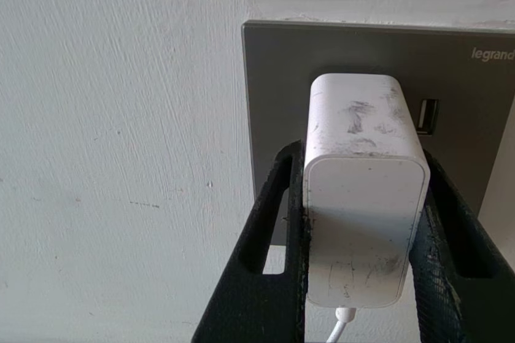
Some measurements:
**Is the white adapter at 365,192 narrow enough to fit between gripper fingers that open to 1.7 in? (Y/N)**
Y.

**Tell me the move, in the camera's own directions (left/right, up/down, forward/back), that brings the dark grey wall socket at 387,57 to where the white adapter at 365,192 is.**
Left 0.4 in; down 1.6 in; back 1.3 in.

